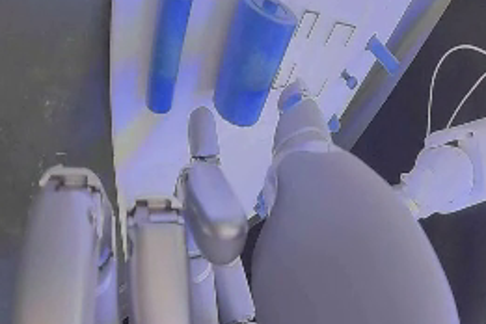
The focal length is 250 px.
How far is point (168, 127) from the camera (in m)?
0.151
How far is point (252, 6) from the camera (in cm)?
11.1
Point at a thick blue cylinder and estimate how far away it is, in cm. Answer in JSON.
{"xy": [259, 32], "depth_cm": 11.5}
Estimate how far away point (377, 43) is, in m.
0.262
